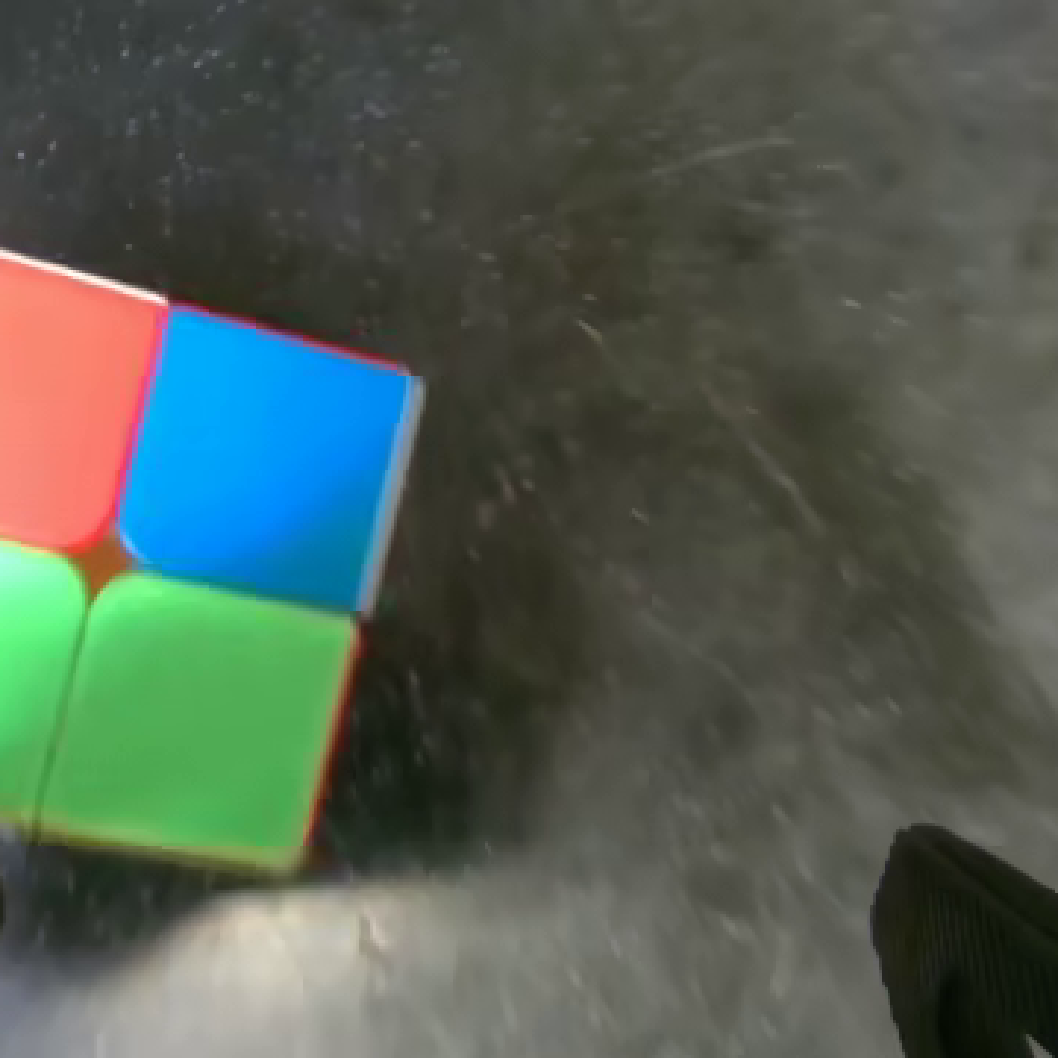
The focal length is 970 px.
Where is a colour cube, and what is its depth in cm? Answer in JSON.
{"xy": [107, 468], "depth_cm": 9.6}
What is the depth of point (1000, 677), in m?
0.177
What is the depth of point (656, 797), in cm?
16.0
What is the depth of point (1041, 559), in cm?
17.9
